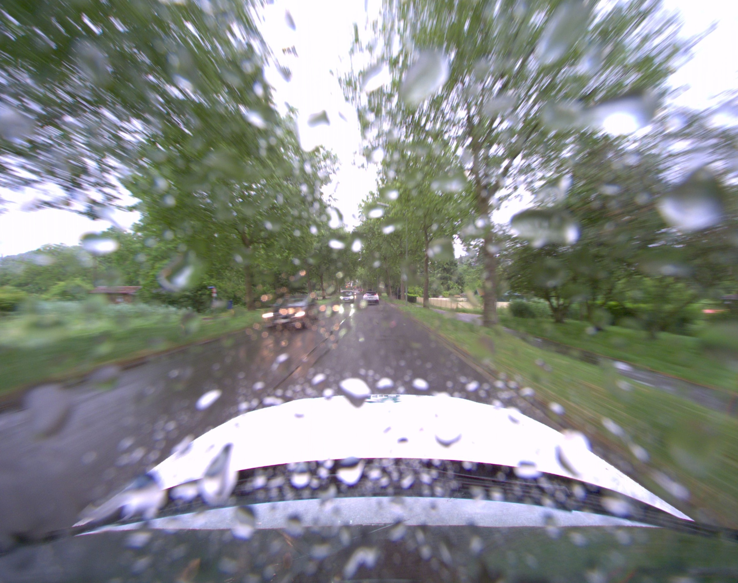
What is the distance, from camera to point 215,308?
3245 cm

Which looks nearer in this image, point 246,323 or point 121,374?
point 121,374

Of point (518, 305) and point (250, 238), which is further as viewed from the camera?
point (518, 305)

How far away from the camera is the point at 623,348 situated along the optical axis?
12.9 metres

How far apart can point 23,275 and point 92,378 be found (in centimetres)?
7006

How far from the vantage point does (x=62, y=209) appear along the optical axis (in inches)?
429

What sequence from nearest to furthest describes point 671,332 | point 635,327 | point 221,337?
point 221,337 < point 671,332 < point 635,327

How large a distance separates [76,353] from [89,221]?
873 cm

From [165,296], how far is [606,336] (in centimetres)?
3977

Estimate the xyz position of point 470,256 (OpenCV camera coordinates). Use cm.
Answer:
(754, -256, 2168)

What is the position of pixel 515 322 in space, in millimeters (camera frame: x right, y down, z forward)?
(11117, 2569, 21769)

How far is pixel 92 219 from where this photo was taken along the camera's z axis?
36.9ft

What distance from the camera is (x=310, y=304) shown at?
41.8 ft

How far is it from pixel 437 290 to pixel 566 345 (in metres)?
57.7

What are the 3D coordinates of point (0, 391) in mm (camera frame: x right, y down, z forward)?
(-5690, 1532, 4207)

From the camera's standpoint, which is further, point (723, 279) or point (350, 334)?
point (723, 279)

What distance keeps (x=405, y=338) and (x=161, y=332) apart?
722 cm

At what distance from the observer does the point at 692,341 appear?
13905 mm

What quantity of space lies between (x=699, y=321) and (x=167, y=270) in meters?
46.3

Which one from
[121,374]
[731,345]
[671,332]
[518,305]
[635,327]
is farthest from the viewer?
[518,305]

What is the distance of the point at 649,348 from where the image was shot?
12.7m

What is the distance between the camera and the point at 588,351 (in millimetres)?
12460

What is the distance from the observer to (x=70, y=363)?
5.57 m
